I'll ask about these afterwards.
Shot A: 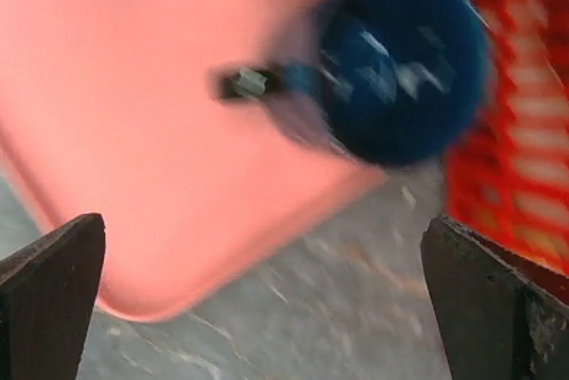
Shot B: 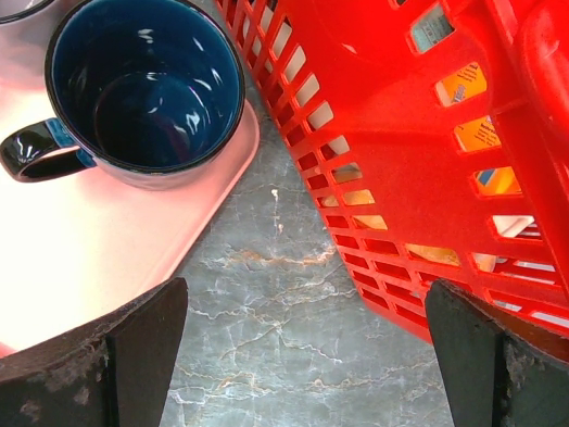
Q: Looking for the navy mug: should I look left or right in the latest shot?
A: left
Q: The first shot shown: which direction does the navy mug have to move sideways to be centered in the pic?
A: left
